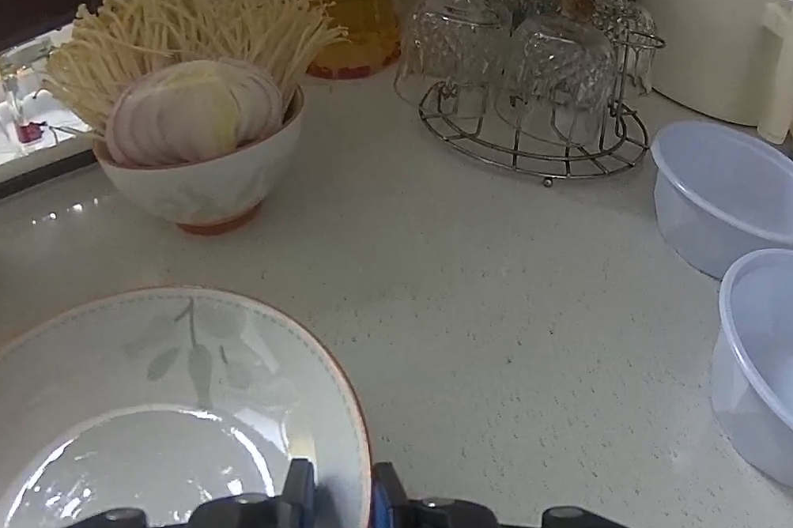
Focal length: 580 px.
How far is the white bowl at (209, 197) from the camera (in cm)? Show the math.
Actual size: about 9.3 cm
Edges: (124, 195), (293, 153)
Size in pixels = sqrt((293 - 124)^2 + (195 - 153)^2) = 174 px
Depth = focal length * actual size / size in pixels = 580 * 9.3 / 174 = 31.0 cm
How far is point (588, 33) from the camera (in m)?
0.289
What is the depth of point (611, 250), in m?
0.303
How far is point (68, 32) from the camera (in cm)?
37.3
